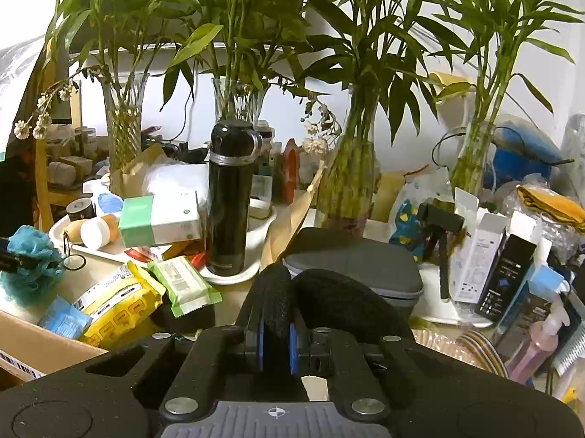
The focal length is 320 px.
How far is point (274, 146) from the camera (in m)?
0.933
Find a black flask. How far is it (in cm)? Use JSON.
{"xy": [234, 141], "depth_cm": 40.2}
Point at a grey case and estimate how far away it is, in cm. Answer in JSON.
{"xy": [385, 267], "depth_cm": 44.4}
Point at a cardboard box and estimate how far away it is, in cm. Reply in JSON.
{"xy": [472, 258], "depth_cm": 44.8}
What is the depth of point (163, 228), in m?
0.482
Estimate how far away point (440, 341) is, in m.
0.388
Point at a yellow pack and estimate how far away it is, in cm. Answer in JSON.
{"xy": [116, 303], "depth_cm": 34.8}
